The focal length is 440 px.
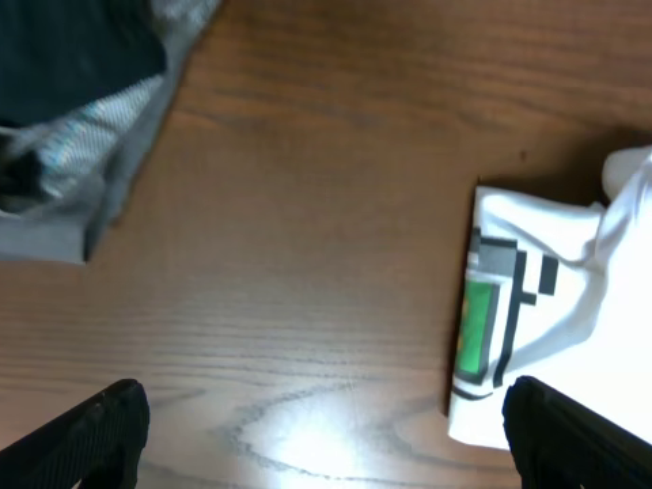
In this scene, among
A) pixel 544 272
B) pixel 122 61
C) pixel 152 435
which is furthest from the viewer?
pixel 152 435

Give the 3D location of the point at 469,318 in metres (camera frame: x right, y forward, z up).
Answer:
(0.096, 0.294, -0.049)

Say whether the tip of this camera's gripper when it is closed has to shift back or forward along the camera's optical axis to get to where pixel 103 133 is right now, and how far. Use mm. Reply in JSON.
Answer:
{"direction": "forward", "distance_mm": 139}

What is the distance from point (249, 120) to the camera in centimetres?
29.9

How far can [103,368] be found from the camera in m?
0.303

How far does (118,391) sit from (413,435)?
28.6 centimetres

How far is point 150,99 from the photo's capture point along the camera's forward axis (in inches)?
9.83

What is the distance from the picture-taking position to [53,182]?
223mm

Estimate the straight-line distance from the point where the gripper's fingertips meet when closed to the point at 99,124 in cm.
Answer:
20.7

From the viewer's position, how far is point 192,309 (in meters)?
0.305

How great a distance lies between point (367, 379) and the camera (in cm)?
31.9

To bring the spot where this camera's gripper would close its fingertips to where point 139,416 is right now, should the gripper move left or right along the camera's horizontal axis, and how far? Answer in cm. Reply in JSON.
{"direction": "left", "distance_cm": 3.9}

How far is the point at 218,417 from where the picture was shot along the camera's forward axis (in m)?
0.312

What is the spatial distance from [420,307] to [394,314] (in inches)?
0.77

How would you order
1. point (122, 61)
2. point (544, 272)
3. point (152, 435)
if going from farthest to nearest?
1. point (152, 435)
2. point (544, 272)
3. point (122, 61)

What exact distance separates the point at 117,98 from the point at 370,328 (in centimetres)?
21.5

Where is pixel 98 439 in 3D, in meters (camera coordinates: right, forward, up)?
(-0.039, 0.075, -0.034)

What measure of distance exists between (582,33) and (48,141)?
1.161ft

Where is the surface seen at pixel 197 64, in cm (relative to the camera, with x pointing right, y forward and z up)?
(-8.6, 29.4, 12.0)

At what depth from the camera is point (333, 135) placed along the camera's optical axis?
305mm

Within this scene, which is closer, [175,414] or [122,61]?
[122,61]

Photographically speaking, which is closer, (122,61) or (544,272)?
(122,61)

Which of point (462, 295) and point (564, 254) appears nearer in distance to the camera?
point (564, 254)

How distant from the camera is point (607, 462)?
63mm

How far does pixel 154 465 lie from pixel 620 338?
323mm

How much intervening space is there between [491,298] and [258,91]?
0.207 meters

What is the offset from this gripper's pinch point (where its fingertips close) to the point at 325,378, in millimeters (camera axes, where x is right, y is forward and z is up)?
(0, 222, -62)
